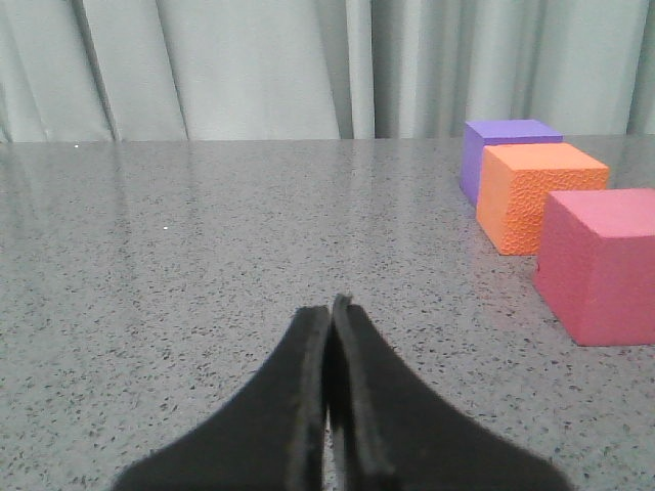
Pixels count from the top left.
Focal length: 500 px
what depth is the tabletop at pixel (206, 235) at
It's about 37.9cm away.
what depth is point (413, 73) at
It's about 62.0cm away.
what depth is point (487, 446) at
It's about 6.4cm away.
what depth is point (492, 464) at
It's about 6.0cm away.
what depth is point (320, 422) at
It's about 8.5cm away.
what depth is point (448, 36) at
It's about 63.0cm away.
